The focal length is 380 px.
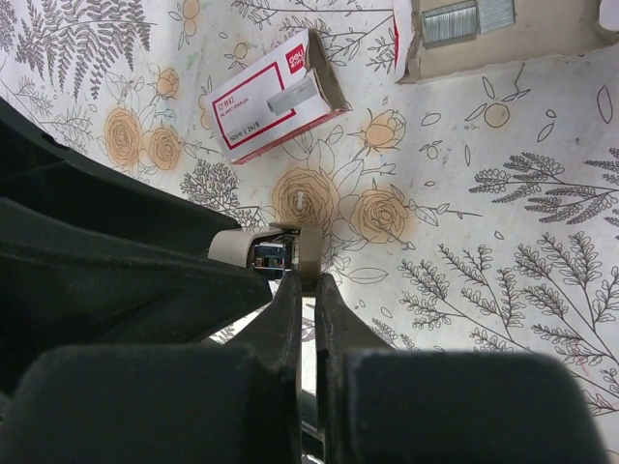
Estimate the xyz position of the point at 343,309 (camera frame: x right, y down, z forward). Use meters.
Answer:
(0.008, 0.020, 0.104)

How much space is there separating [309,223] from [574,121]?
0.12 m

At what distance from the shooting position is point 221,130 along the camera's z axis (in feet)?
0.64

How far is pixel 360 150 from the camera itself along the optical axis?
0.18m

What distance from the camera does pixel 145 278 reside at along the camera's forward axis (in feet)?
0.38

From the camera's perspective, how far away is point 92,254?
10.2 centimetres

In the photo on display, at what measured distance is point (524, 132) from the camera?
0.479ft

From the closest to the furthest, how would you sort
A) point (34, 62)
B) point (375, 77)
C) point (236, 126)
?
point (375, 77), point (236, 126), point (34, 62)

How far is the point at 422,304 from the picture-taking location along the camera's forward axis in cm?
17.9

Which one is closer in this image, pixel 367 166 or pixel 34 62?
pixel 367 166

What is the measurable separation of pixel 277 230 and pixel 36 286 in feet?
0.28

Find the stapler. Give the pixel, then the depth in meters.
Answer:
(311,253), 0.138 meters

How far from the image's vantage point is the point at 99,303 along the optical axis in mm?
112

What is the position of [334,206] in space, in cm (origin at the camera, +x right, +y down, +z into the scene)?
(1.1, -1.5, 19.1)

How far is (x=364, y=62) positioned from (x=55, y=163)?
0.429 feet

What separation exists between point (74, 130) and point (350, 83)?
0.22m

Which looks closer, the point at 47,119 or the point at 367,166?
the point at 367,166

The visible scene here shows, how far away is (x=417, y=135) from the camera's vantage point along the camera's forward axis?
0.543ft
